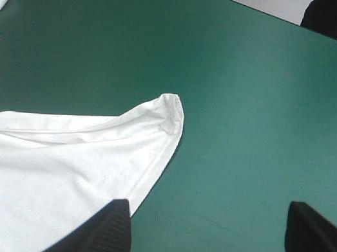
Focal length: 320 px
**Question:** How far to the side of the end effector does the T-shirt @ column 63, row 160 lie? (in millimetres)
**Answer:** About 179 millimetres left.

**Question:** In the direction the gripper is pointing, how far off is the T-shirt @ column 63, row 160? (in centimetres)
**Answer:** 26.1 centimetres more.

